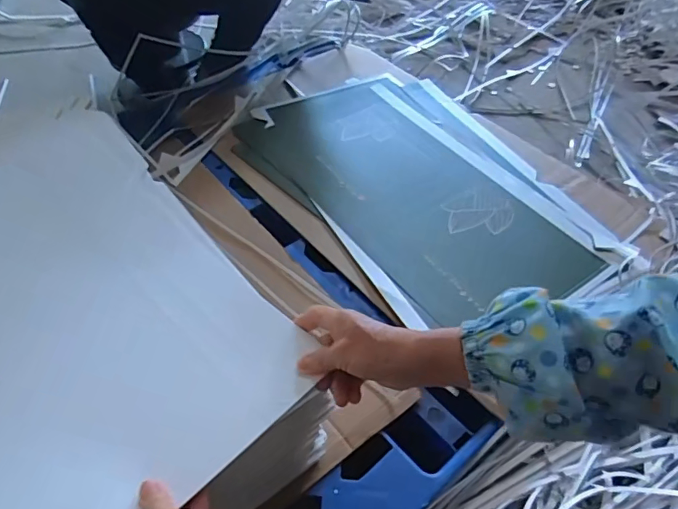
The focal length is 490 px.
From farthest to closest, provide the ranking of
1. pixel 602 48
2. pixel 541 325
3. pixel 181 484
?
pixel 602 48, pixel 181 484, pixel 541 325

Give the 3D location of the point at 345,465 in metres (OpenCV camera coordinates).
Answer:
(0.008, 0.270, 0.633)

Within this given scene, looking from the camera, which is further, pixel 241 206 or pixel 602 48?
pixel 602 48

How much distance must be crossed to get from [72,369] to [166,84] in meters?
0.918

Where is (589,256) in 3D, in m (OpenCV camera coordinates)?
(0.437, 0.003, 0.864)

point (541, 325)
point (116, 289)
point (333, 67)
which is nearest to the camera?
point (541, 325)

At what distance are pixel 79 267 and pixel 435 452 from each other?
1.664ft

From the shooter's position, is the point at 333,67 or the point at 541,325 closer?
the point at 541,325

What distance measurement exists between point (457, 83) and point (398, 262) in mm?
1021

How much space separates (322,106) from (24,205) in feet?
2.271

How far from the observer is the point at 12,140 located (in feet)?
2.442

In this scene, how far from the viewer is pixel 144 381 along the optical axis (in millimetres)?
474

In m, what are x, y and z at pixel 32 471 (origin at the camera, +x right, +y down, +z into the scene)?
(-0.253, 0.178, 0.407)

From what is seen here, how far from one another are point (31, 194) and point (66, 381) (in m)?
0.313

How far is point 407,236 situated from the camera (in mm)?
878

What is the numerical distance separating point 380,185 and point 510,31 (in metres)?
1.206

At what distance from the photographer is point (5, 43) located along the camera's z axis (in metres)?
1.653

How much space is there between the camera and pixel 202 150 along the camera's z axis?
1.038 m

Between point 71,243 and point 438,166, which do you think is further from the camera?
point 438,166

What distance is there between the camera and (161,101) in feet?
3.801

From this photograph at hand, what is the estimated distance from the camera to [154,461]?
1.387 ft

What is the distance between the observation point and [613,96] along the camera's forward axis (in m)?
1.532

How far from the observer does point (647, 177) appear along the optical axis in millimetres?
1183
